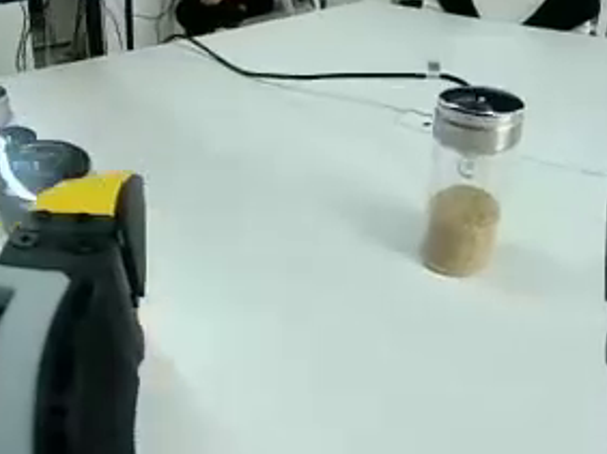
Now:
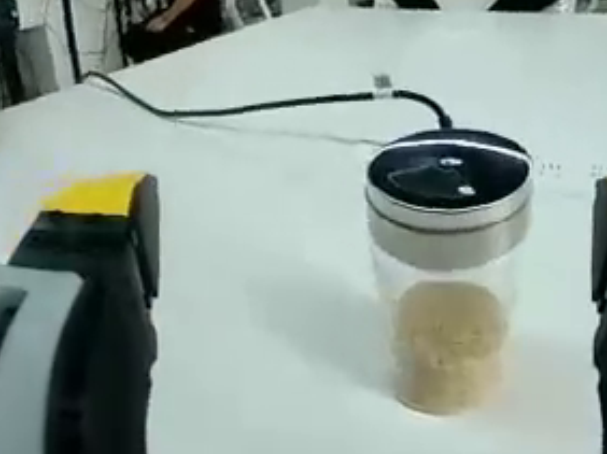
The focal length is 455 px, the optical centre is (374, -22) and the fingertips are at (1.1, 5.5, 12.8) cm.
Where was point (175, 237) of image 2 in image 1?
[254, 162]
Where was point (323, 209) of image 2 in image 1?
[376, 152]
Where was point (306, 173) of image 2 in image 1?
[365, 128]
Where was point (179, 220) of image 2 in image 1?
[259, 151]
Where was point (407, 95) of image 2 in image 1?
[451, 78]
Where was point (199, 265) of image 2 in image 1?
[274, 177]
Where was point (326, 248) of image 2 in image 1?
[374, 176]
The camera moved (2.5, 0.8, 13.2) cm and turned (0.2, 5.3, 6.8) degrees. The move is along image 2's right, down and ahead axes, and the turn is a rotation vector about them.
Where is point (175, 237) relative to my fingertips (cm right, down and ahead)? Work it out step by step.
In image 1: (254, 162)
Lens distortion: too large to triangulate
Depth by eye: about 25.5 cm
Right of the camera: about -13.8 cm
Down from the camera: about 18.0 cm
Offset = (right, down, depth) - fingertips = (-13.8, 18.0, 25.5) - (1.1, 5.5, 12.8) = (-14.9, 12.5, 12.7) cm
Is that point where the fingertips would close? no
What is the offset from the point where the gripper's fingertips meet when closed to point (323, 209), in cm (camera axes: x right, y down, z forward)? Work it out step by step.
In image 1: (376, 152)
Lens distortion: too large to triangulate
Depth by eye: about 29.6 cm
Right of the camera: about -3.7 cm
Down from the camera: about 16.7 cm
Offset = (right, down, depth) - fingertips = (-3.7, 16.7, 29.6) - (1.1, 5.5, 12.8) = (-4.8, 11.2, 16.8) cm
Is that point where the fingertips would close? no
